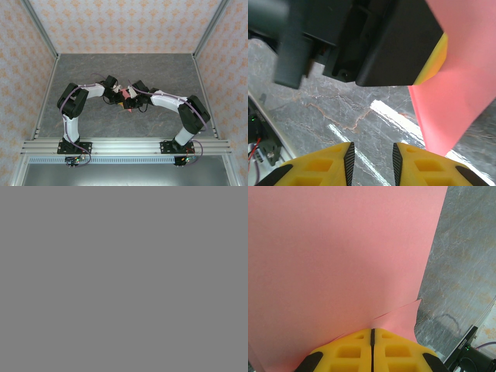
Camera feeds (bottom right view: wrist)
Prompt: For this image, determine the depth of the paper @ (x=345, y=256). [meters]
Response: ~0.058 meters.

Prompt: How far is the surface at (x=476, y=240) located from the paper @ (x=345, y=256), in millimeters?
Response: ~166 millimeters.

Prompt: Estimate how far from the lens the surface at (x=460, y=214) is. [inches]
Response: ~4.5 inches.

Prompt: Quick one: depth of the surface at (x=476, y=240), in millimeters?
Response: ~163 millimeters.

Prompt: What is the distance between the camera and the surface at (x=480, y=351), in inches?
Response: ~15.2 inches.

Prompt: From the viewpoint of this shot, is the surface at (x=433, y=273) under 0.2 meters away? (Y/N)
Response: Y.

